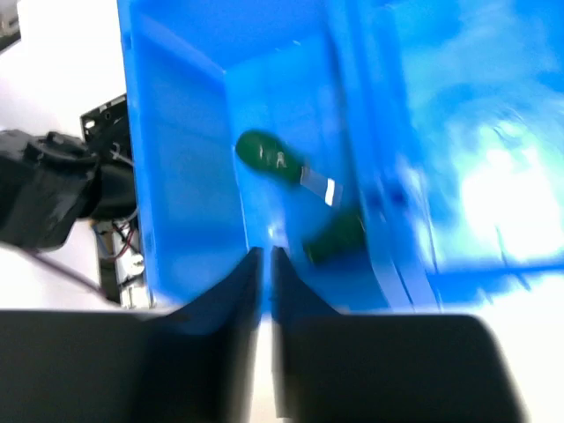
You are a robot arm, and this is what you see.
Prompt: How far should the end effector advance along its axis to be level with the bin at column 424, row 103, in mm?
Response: Still 140 mm.

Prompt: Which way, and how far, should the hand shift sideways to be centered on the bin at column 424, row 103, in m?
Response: 0.108 m right, more or less.

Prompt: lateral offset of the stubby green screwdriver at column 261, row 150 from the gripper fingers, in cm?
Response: Probably 1.1 cm left.

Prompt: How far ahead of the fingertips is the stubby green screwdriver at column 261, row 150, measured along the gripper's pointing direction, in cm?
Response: 13.1 cm.

